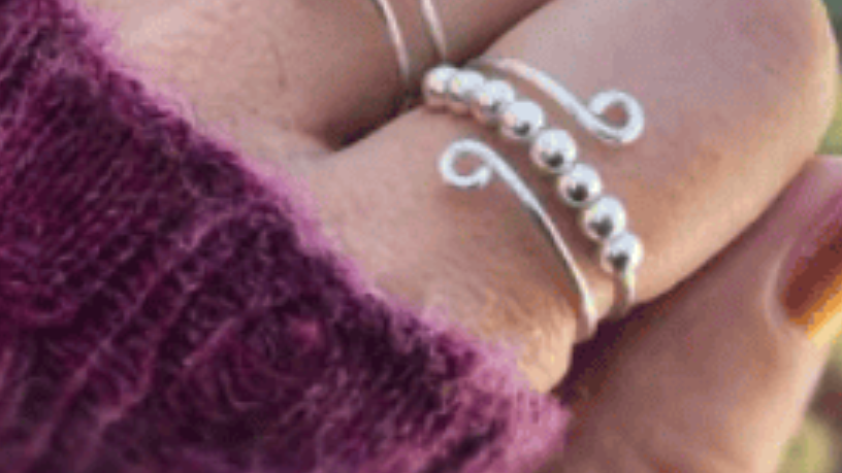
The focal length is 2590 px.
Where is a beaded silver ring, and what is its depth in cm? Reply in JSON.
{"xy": [549, 162], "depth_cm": 18.7}
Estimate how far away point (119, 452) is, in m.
0.185
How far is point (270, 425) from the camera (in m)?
0.183
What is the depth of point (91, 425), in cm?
18.6
